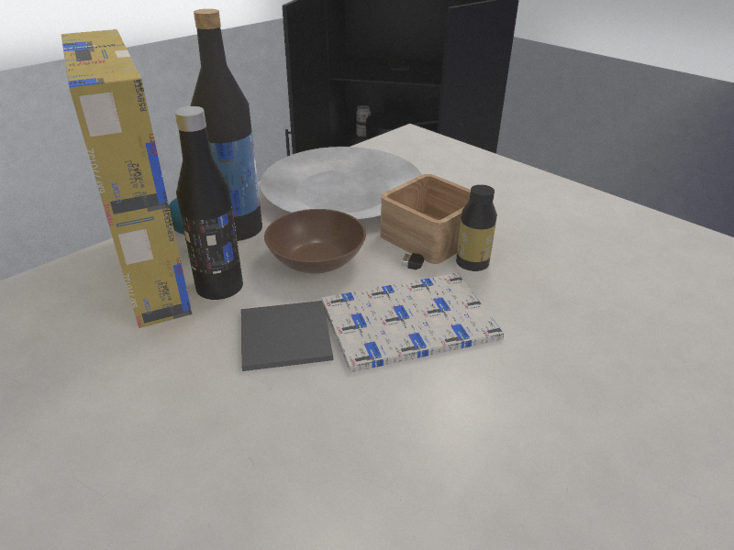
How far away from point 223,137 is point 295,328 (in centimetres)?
27.1

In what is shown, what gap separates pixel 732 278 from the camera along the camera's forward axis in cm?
77.1

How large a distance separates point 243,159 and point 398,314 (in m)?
0.300

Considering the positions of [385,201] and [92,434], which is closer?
[92,434]

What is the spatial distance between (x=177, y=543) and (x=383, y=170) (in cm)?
69.9

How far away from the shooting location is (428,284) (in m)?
0.738

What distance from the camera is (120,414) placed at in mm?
572

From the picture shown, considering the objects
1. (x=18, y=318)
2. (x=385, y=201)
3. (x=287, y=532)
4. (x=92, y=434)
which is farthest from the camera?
(x=385, y=201)

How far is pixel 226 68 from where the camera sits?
72.5 centimetres

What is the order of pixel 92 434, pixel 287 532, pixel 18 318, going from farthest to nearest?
pixel 18 318
pixel 92 434
pixel 287 532

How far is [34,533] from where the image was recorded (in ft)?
1.544

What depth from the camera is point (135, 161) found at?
573 mm

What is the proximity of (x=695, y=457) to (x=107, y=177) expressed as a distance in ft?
2.037

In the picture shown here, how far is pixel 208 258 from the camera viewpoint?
686 mm

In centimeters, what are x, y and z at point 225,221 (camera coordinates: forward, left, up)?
(67.2, 16.5, 6.2)

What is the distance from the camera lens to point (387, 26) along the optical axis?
2349 mm

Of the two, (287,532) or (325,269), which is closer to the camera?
(287,532)

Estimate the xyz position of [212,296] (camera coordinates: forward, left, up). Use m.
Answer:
(0.720, 0.193, -0.027)

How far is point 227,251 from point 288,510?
322 millimetres

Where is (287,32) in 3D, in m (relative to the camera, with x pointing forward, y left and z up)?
(1.804, 0.248, 0.758)

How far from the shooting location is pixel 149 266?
2.099ft

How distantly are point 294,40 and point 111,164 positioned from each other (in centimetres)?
145.0

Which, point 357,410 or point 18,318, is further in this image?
point 18,318
